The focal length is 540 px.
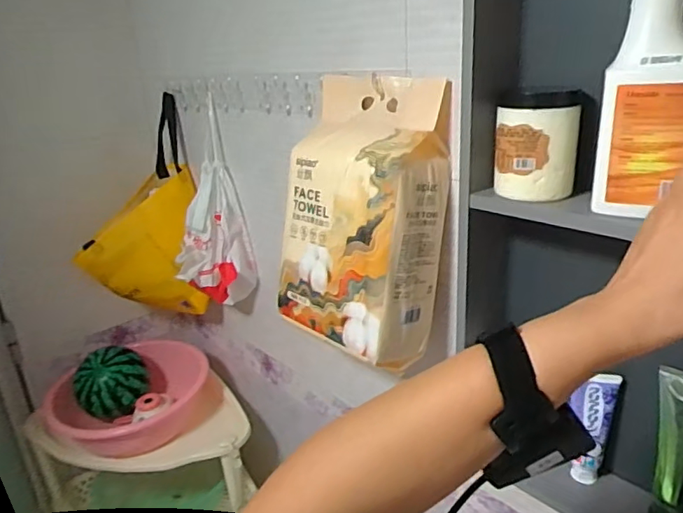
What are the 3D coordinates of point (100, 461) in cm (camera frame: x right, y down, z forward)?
(-50.0, 42.5, 112.2)

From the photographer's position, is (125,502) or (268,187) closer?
(268,187)

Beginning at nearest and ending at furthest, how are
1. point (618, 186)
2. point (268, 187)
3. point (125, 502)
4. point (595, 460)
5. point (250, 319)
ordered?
point (618, 186) < point (595, 460) < point (268, 187) < point (250, 319) < point (125, 502)

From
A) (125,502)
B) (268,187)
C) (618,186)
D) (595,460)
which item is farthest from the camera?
(125,502)

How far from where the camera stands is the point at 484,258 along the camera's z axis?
0.628m

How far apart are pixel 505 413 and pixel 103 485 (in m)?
1.289

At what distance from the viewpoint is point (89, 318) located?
1202 millimetres

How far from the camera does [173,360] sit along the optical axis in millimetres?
1222

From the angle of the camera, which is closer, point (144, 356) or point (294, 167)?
point (294, 167)

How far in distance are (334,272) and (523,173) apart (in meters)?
0.274

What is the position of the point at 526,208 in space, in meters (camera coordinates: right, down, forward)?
(0.191, -0.050, 0.559)

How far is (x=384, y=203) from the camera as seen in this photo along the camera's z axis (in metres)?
0.616

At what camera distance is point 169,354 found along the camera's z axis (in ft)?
4.021

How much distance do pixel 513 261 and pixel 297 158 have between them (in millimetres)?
303

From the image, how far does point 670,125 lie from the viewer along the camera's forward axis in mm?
417

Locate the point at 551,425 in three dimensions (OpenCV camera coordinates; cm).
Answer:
(12.3, 9.9, 31.8)

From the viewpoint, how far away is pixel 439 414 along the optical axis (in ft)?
1.004

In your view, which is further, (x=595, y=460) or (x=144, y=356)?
(x=144, y=356)

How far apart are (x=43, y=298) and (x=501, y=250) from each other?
34.73 inches

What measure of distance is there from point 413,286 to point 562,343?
347 mm

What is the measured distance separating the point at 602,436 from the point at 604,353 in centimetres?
32.2

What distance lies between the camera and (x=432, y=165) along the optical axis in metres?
0.636

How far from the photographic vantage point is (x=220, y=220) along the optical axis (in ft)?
3.293
